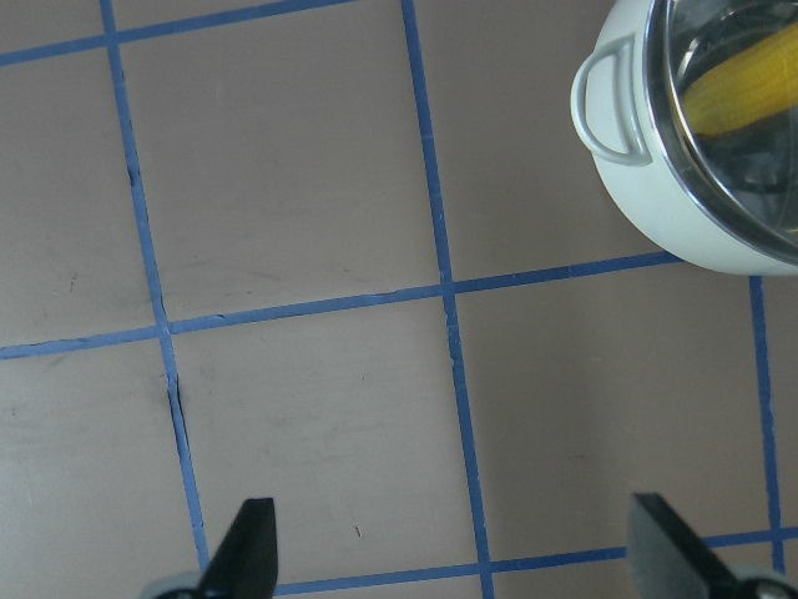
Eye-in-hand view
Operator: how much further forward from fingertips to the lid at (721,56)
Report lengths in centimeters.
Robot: That'd be 23.8 centimeters.
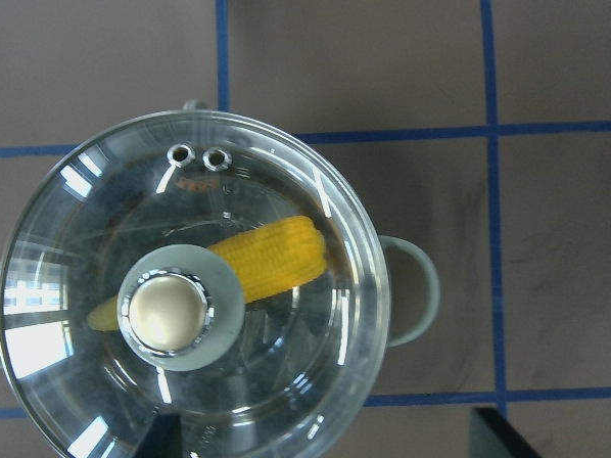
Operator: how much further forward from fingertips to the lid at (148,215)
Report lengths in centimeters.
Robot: That'd be 21.0 centimeters.
